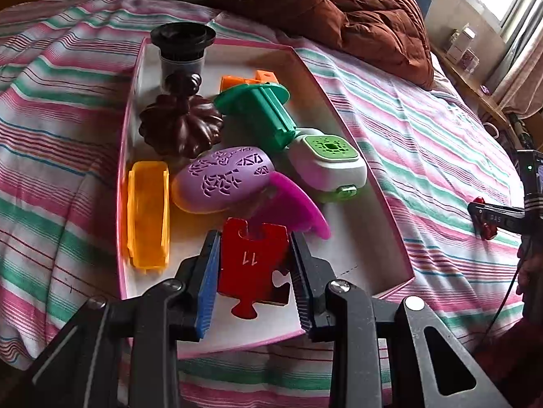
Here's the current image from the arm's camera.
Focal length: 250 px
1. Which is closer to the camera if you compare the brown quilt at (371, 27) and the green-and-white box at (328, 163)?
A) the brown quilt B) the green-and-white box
B) the green-and-white box
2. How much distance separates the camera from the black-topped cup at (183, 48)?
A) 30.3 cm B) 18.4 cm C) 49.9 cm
B) 18.4 cm
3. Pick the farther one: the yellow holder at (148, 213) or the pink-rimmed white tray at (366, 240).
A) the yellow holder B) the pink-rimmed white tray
B) the pink-rimmed white tray
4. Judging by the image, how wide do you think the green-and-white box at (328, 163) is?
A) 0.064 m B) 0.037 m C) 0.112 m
A) 0.064 m
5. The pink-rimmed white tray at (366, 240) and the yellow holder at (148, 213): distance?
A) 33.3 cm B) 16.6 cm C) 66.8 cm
B) 16.6 cm
